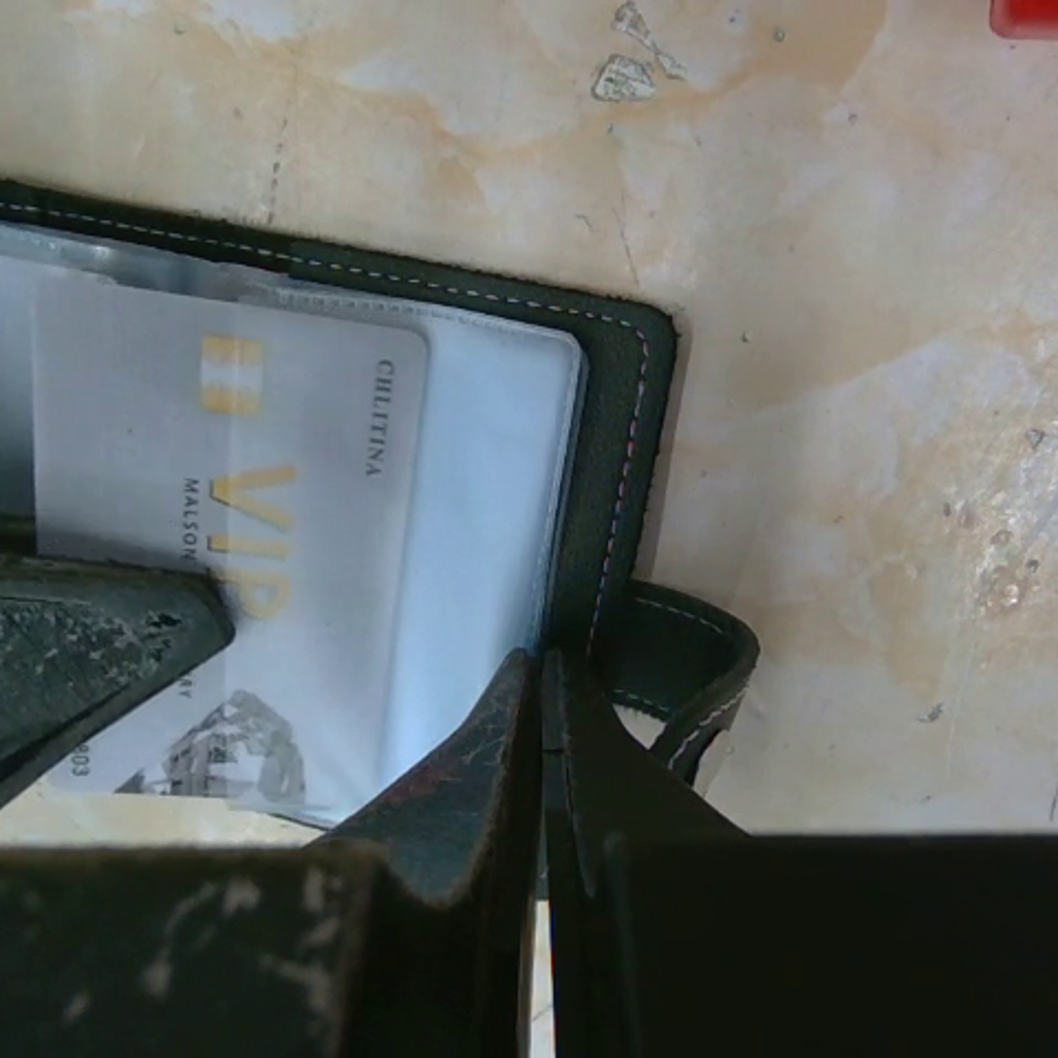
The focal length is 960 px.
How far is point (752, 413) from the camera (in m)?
0.135
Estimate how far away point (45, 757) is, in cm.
13.9
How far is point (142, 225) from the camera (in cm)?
14.3
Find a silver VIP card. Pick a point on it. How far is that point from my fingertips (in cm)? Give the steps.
Where the fingertips would meet: pixel (548, 667), depth ≈ 14.9 cm
Silver VIP card: pixel (225, 413), depth ≈ 14.3 cm
Forward = object depth − fingertip depth = 14.3 − 14.9 = -0.6 cm
Right of the fingertips ≈ -4.8 cm
Down from the fingertips ≈ -3.9 cm
Straight-line distance = √(forward² + right² + down²) = √((-0.6)² + (-4.8)² + (-3.9)²) = 6.2 cm
